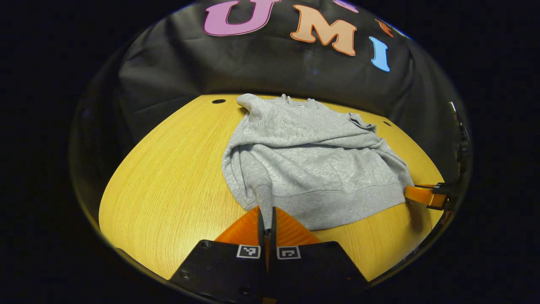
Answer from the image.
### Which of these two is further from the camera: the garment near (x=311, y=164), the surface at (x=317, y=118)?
surface at (x=317, y=118)

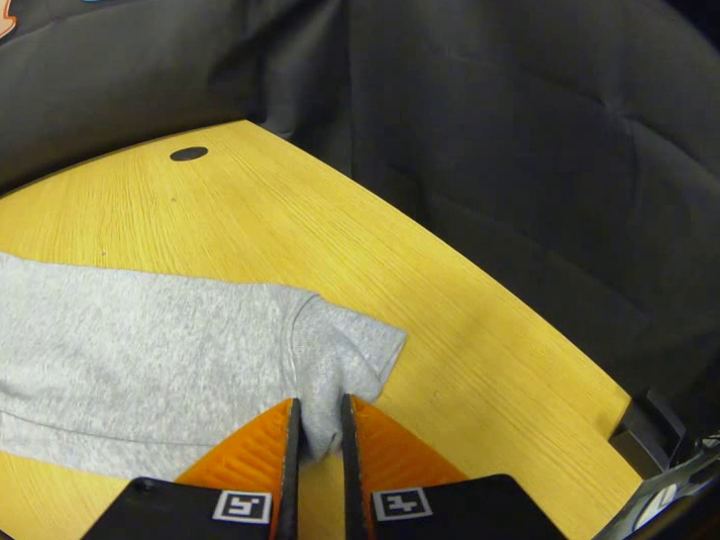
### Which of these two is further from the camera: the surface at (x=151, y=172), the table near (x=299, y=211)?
surface at (x=151, y=172)

